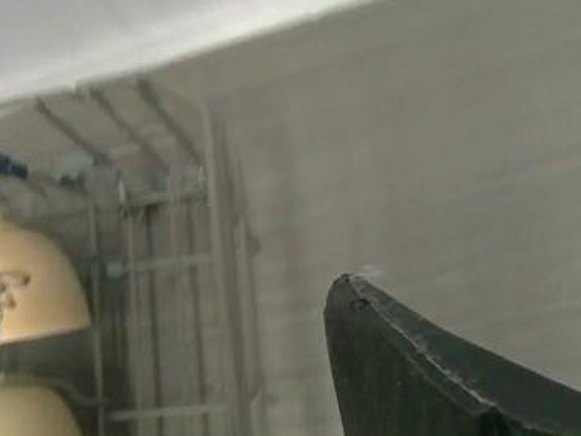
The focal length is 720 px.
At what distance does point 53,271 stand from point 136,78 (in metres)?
0.18

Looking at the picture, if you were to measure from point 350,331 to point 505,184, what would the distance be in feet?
1.11

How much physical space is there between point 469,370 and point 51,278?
0.31 m

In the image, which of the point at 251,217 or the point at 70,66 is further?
the point at 70,66

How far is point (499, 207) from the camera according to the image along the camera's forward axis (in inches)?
17.55

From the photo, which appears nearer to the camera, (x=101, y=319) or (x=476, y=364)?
(x=476, y=364)

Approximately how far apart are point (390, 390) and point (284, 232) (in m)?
0.35

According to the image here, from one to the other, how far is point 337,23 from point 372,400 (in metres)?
0.41

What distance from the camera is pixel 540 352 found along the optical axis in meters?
0.42

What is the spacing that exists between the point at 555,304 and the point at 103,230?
0.28m

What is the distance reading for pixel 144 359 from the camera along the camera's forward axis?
454 millimetres

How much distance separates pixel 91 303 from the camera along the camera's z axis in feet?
1.55

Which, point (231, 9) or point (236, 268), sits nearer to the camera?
point (236, 268)

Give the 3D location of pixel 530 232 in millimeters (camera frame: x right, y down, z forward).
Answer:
(136, 8, 438)

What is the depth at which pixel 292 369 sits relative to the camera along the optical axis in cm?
43.8

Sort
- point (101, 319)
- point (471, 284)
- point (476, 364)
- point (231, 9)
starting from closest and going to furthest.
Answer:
point (476, 364), point (471, 284), point (101, 319), point (231, 9)

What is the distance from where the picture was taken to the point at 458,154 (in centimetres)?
45.9

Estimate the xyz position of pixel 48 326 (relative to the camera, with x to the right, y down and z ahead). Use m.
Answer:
(-0.125, 0.056, 0.356)

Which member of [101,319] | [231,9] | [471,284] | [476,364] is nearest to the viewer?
[476,364]

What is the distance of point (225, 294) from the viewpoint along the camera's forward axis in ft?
1.48

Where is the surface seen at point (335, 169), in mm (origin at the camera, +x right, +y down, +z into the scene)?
(27, -31, 469)

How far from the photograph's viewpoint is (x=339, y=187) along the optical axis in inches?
18.31

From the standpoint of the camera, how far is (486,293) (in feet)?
1.42
